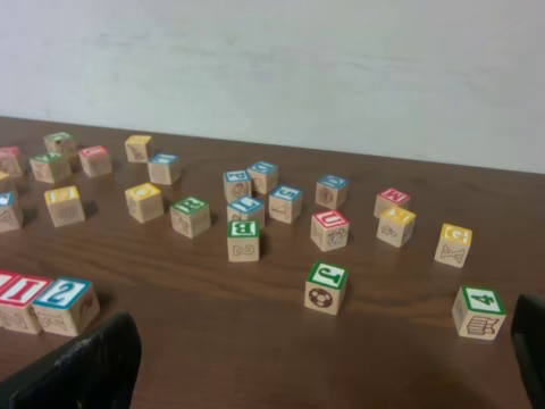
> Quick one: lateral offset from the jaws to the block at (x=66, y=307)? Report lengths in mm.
left 183
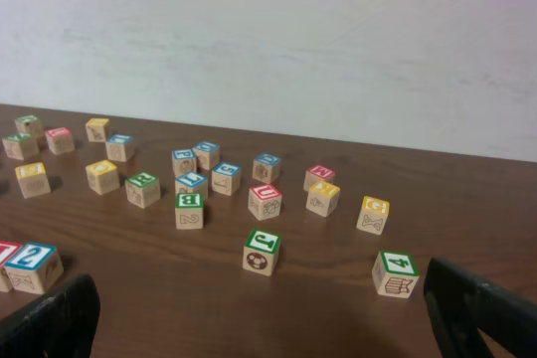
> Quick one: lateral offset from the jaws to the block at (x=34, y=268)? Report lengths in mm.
left 182
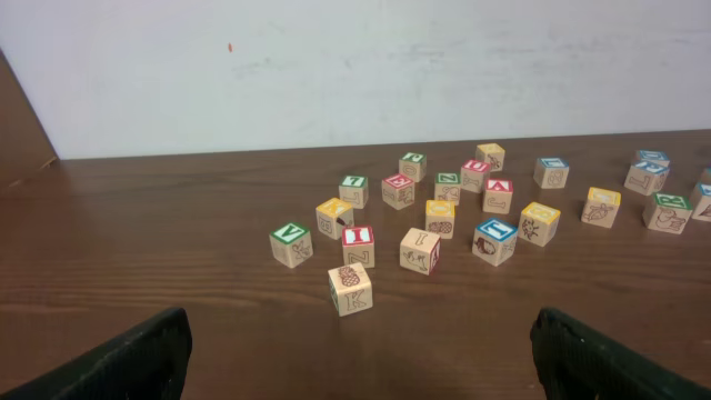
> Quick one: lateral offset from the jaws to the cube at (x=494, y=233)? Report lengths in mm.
right 129
